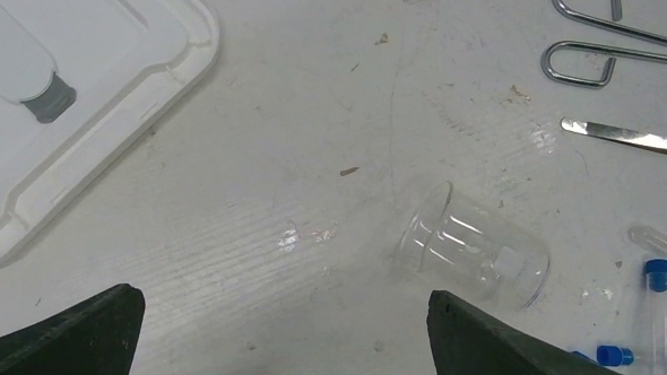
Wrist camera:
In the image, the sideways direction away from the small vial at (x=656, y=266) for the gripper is left.
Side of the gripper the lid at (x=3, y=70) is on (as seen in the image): left
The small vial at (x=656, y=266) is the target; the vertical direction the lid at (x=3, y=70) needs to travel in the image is down.
